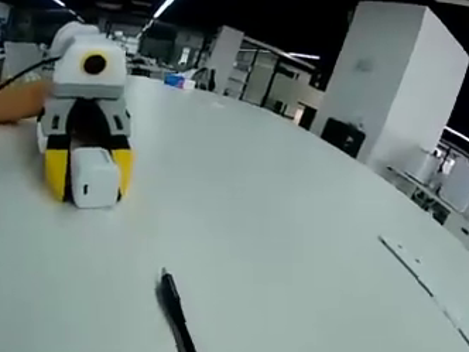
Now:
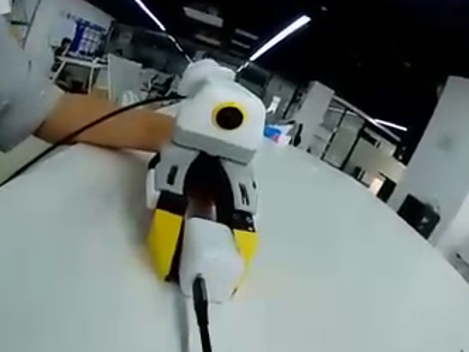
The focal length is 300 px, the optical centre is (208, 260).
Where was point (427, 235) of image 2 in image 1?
[354, 153]
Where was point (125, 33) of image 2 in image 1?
[24, 17]
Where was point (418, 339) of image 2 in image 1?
[323, 226]
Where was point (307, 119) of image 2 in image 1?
[219, 64]
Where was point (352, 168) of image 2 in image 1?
[273, 104]
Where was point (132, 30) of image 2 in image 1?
[30, 13]
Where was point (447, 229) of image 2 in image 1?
[374, 145]
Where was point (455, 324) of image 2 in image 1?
[374, 216]
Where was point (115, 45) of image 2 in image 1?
[16, 32]
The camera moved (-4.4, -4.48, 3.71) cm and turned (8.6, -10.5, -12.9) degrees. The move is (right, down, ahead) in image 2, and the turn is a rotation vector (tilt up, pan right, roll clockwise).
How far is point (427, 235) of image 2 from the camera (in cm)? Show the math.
Match in image 1: (354, 153)
Lens distortion: too large to triangulate
Depth by eye: about 232.5 cm
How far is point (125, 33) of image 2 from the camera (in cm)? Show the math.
Match in image 1: (24, 17)
Lens distortion: too large to triangulate
Depth by eye: about 481.8 cm
